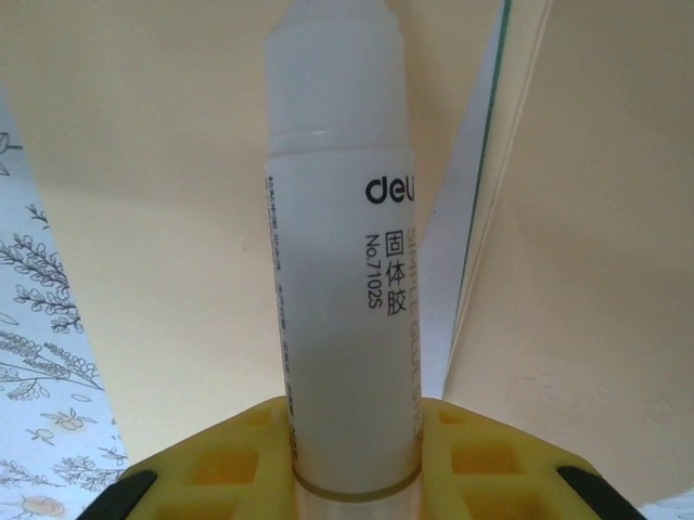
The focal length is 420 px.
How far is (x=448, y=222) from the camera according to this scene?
0.101m

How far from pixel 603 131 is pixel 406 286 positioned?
58 millimetres

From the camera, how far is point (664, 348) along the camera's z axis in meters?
0.119

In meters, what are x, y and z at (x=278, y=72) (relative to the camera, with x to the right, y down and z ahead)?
(-0.011, -0.028, 0.063)

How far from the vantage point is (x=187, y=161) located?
0.095 metres

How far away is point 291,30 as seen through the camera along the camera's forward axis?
60 millimetres

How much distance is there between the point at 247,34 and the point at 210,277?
6.0 centimetres

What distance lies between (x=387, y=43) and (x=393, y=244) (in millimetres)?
30

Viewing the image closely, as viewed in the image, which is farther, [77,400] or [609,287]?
[77,400]

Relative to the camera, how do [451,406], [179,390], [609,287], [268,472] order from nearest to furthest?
[268,472], [451,406], [609,287], [179,390]

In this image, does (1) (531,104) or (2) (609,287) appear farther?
(2) (609,287)

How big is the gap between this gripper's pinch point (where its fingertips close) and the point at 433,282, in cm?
4.0

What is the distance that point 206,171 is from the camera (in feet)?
0.315

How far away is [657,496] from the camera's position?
0.158 meters

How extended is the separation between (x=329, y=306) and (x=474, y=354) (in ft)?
0.245

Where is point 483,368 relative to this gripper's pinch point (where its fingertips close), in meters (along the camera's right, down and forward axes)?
(0.039, -0.003, 0.033)

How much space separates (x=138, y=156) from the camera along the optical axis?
95 millimetres

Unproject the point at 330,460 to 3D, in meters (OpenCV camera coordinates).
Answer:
(-0.003, 0.033, 0.068)

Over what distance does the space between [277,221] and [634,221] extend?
8.5 cm

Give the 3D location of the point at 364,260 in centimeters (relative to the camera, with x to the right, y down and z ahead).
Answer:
(0.2, 0.0, 6.3)

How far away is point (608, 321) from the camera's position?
0.377 ft

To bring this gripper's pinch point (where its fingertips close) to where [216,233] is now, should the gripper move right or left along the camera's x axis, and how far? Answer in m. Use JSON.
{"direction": "left", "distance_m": 0.034}

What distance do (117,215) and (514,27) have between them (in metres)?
0.098

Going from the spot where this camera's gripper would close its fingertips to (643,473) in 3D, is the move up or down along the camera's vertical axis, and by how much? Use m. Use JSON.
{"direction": "down", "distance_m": 0.042}

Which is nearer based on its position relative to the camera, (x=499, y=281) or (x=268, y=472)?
(x=268, y=472)

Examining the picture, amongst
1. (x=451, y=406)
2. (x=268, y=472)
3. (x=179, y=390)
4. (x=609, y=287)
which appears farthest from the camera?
(x=179, y=390)

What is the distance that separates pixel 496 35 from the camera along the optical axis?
0.261 ft
